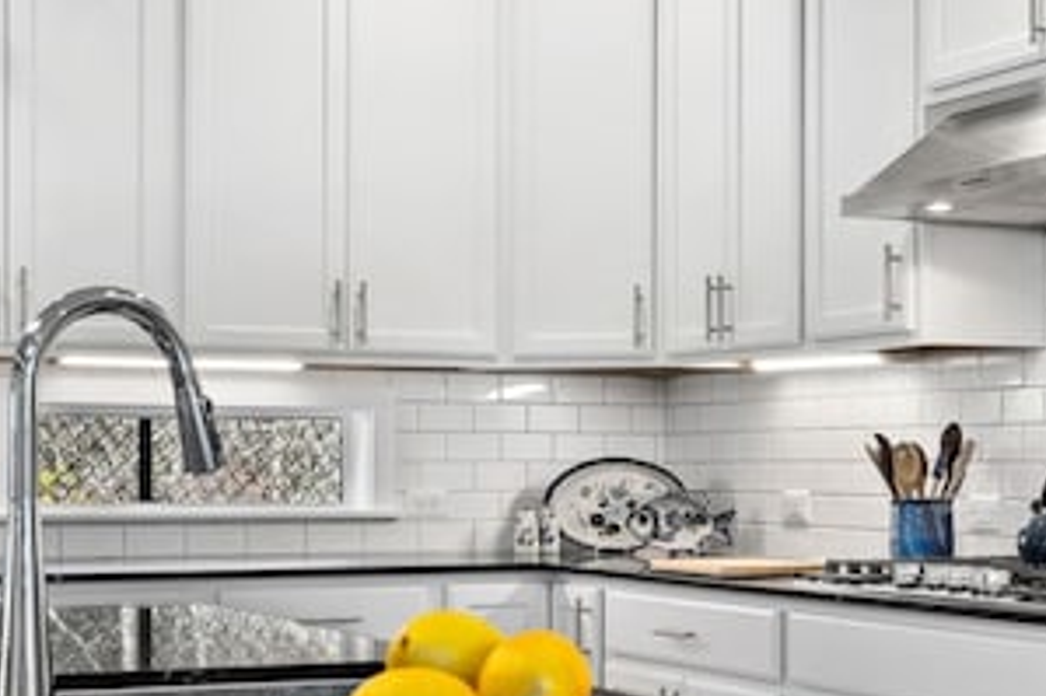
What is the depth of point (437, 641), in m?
1.069
